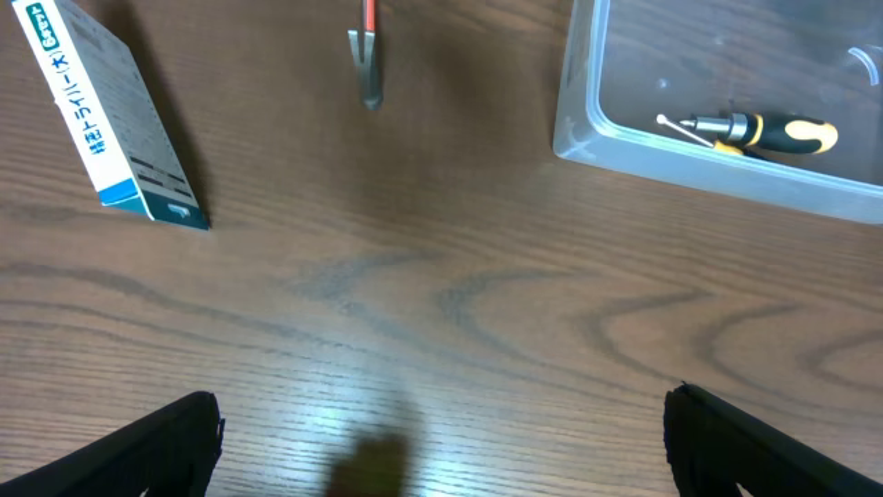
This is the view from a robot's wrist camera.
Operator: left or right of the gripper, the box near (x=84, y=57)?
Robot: Pretty sure it's left.
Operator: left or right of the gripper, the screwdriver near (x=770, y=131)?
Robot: Pretty sure it's right.
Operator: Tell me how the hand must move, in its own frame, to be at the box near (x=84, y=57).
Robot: Move the gripper 207 mm to the left, 59 mm up and 206 mm forward.
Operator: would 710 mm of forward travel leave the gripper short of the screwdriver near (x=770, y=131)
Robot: no
